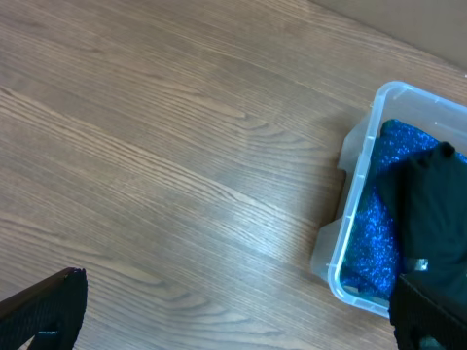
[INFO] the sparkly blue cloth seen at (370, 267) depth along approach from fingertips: 0.205 metres.
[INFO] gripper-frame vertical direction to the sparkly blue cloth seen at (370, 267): Down.
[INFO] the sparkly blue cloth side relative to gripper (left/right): Right.
